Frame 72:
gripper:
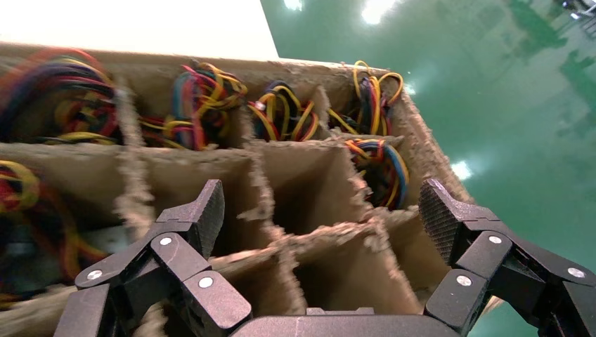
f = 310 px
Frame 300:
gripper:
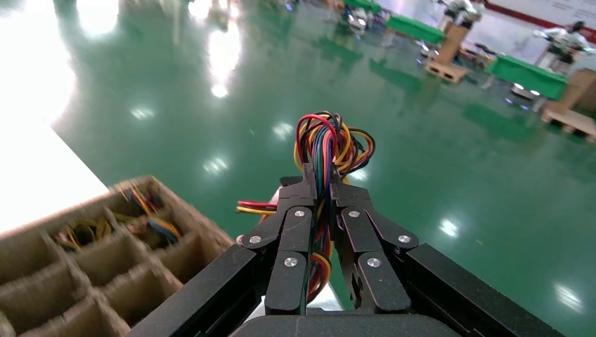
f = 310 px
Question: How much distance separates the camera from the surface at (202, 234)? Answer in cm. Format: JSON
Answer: {"answer_cm": 57.3}

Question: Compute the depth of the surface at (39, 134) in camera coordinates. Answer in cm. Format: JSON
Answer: {"answer_cm": 102.2}

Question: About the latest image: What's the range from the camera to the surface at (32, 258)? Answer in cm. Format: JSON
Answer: {"answer_cm": 47.9}

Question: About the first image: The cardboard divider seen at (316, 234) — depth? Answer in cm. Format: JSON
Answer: {"answer_cm": 25.4}

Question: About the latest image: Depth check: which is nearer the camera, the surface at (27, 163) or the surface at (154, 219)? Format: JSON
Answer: {"answer": "surface at (154, 219)"}

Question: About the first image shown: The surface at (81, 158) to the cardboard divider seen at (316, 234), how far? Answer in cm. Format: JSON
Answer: {"answer_cm": 18.0}

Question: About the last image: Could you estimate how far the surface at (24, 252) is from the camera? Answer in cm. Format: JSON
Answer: {"answer_cm": 46.8}

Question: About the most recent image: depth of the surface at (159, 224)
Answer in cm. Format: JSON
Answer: {"answer_cm": 54.9}

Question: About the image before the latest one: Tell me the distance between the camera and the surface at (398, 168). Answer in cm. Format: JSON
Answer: {"answer_cm": 31.0}

